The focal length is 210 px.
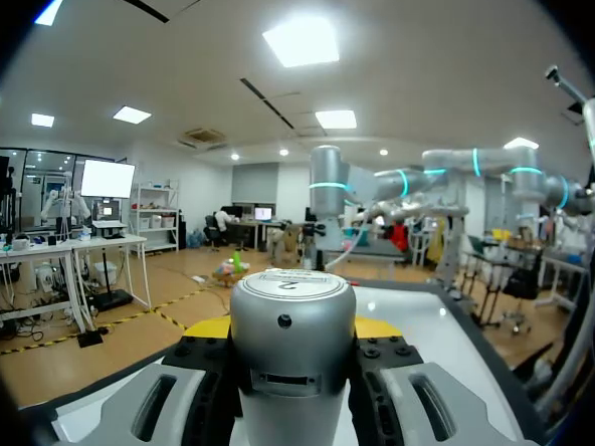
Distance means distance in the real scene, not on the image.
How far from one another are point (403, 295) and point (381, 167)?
4.940 meters

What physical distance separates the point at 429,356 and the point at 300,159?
5.236 m

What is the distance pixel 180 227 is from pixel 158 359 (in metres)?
5.109

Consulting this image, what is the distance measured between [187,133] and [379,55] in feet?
12.320

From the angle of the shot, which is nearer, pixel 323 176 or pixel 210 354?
pixel 210 354

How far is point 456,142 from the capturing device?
300.8cm

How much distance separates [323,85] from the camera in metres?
2.273

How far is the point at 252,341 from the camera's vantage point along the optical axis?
0.223 ft

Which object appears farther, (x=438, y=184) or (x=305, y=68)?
(x=305, y=68)

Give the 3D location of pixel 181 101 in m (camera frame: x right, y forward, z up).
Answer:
(-1.727, 2.460, 1.819)

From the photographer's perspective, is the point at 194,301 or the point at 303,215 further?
the point at 303,215

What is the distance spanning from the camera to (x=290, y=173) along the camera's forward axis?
529.2 centimetres

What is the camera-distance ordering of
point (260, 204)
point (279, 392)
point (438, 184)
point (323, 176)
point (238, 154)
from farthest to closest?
point (260, 204) > point (238, 154) > point (438, 184) > point (323, 176) > point (279, 392)

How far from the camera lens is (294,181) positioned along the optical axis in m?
5.270

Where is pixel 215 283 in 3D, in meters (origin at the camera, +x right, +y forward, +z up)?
(-1.140, 2.731, -0.845)

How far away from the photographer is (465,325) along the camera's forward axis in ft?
1.279

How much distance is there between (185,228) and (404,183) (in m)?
5.162

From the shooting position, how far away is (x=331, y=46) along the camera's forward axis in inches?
57.01

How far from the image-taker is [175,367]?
0.169 feet

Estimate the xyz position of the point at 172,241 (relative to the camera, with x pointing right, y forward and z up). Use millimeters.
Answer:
(-3011, 4493, -439)

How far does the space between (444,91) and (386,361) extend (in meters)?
2.992

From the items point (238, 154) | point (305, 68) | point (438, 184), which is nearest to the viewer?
point (438, 184)

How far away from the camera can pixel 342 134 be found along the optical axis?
3789 mm
